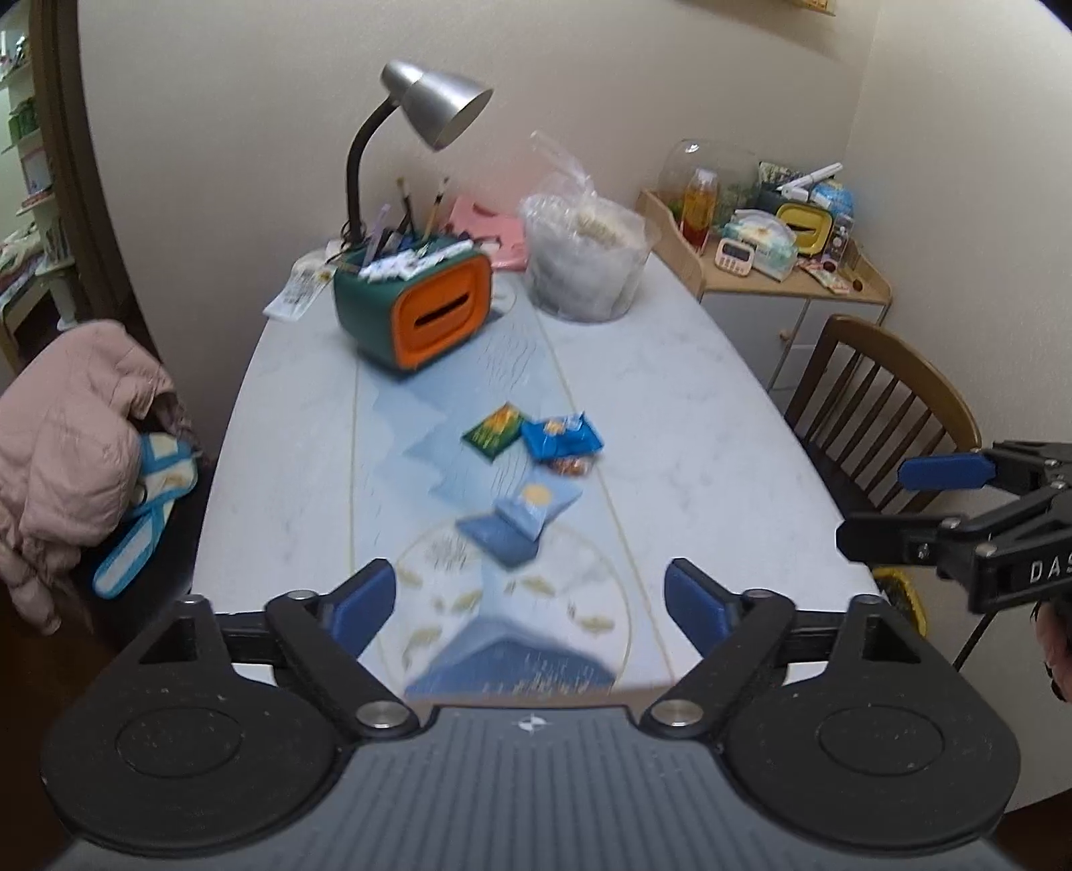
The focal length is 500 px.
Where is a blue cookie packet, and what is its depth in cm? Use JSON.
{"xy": [549, 439], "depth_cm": 58.4}
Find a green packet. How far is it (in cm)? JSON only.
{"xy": [500, 427], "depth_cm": 61.9}
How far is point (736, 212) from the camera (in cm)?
96.2
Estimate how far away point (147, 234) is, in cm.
83.3
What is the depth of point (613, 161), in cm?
98.8
